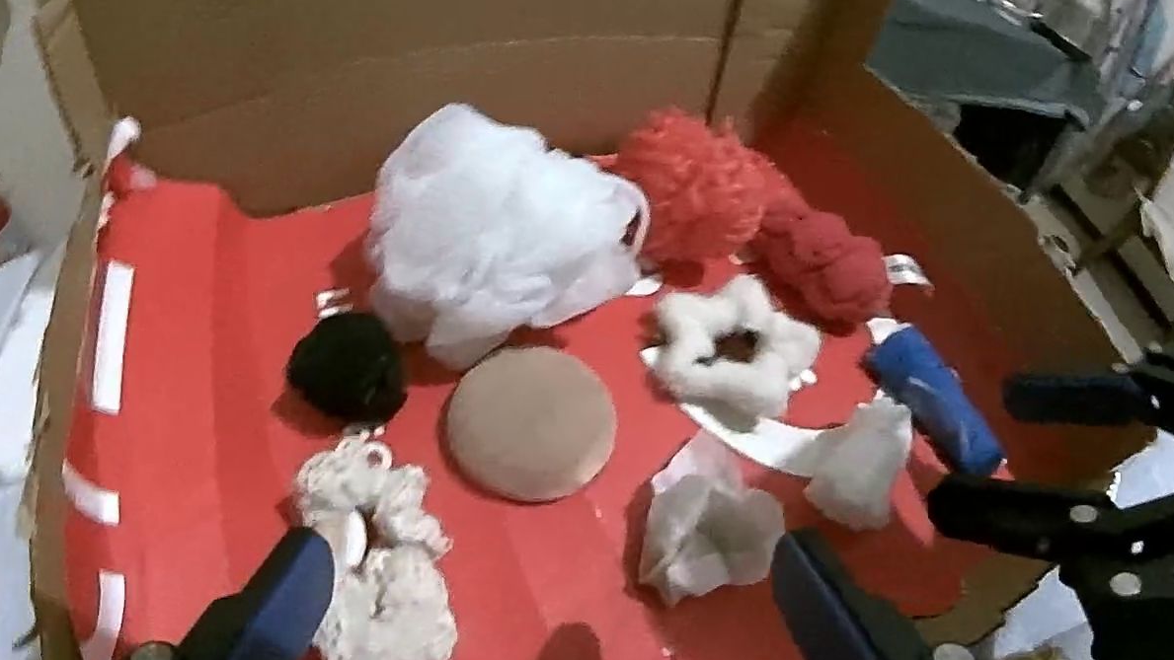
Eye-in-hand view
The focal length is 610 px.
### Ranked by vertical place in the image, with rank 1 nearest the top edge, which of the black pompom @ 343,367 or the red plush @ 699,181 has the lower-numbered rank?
The red plush.

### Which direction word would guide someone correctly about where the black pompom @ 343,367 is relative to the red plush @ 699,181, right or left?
Left.

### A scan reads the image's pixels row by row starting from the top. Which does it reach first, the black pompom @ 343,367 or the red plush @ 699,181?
The red plush.

